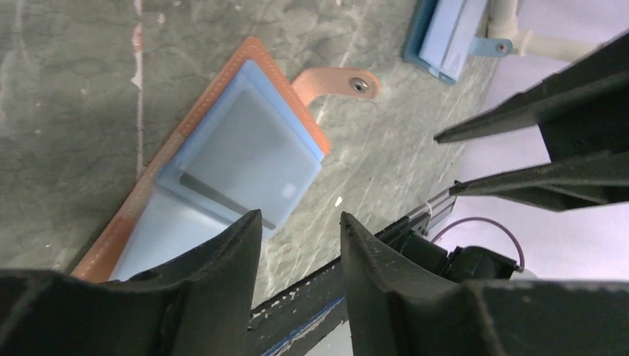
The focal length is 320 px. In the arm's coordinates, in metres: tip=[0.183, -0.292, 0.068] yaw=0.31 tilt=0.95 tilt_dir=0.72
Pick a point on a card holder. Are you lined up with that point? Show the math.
Card holder: at (230, 152)
Where the gripper would land if lowered straight down: (237, 184)
Error right in the picture: about -0.002 m
Error up in the picture: about 0.021 m
Picture right, in the arm's axes = (cos(yaw), sin(yaw)) = (cos(0.31), sin(0.31)) = (0.952, 0.305)
Picture up, in the arm's axes = (-sin(yaw), cos(yaw)) = (-0.305, 0.952)
Move = error right * picture right + error up * picture up = -0.002 * (0.952, 0.305) + 0.021 * (-0.305, 0.952) = (-0.008, 0.019) m
Goal = tip + move = (0.183, -0.292) + (-0.008, 0.019) = (0.175, -0.273) m
Distance to move = sqrt((-0.008)^2 + 0.019^2) = 0.021 m
Lined up (within 0.02 m)? 0.021 >= 0.02, so no
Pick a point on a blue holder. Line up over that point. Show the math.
Blue holder: at (449, 33)
Where the gripper would land if lowered straight down: (237, 184)
Error right in the picture: about 0.256 m
Error up in the picture: about 0.052 m
Picture right, in the arm's axes = (cos(yaw), sin(yaw)) = (cos(0.31), sin(0.31)) = (0.952, 0.305)
Picture up, in the arm's axes = (-sin(yaw), cos(yaw)) = (-0.305, 0.952)
Move = error right * picture right + error up * picture up = 0.256 * (0.952, 0.305) + 0.052 * (-0.305, 0.952) = (0.228, 0.128) m
Goal = tip + move = (0.183, -0.292) + (0.228, 0.128) = (0.411, -0.164) m
Distance to move = sqrt(0.228^2 + 0.128^2) = 0.261 m
Lined up already (within 0.02 m)? 0.261 >= 0.02, so no
